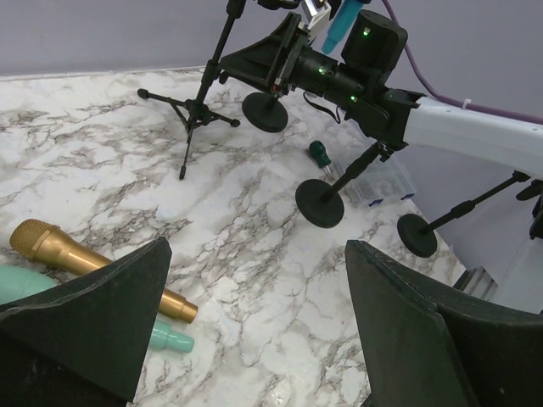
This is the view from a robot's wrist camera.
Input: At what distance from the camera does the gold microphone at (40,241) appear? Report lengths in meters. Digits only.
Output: 0.375
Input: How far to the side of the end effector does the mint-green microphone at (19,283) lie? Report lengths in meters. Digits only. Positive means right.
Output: -0.265
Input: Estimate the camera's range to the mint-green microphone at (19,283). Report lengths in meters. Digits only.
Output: 0.351
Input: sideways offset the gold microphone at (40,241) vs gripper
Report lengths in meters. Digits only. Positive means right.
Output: -0.260
